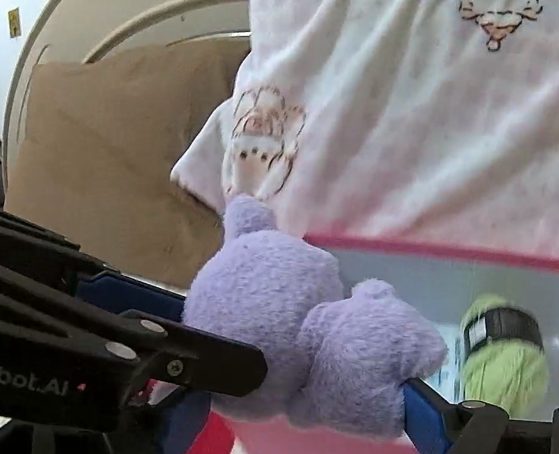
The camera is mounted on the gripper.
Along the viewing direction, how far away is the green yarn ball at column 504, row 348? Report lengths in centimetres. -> 32.2 cm
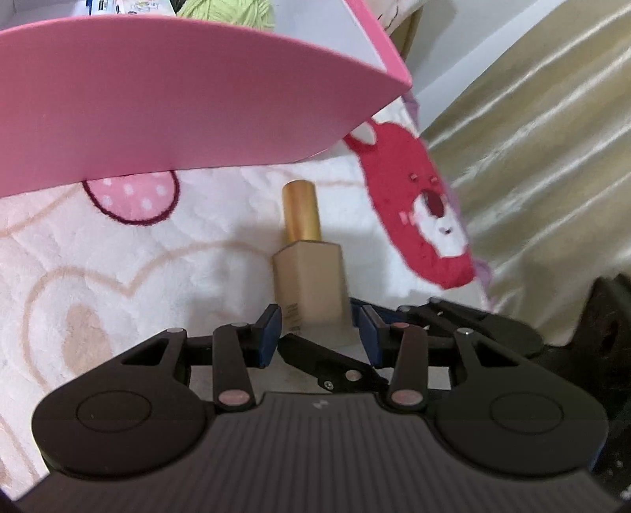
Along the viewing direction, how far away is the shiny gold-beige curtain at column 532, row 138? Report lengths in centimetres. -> 46.5 cm
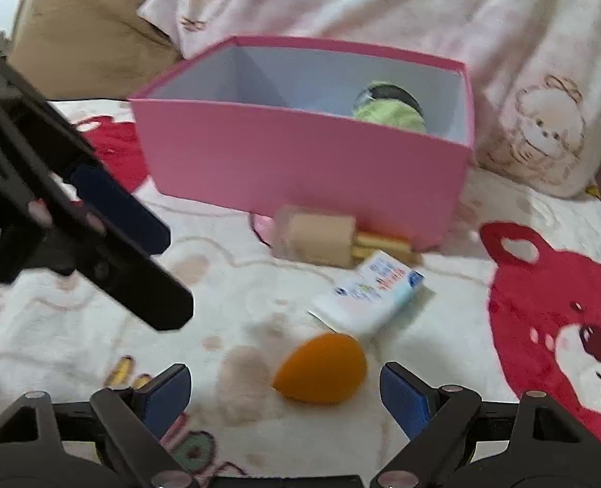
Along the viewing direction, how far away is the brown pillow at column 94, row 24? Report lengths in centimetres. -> 53.5 cm
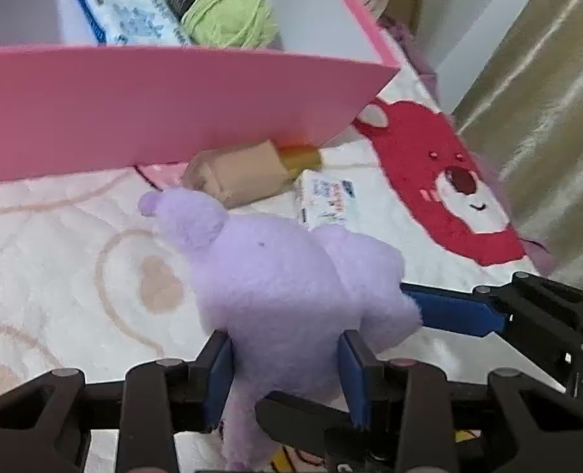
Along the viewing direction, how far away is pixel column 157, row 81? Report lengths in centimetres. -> 23.7 cm
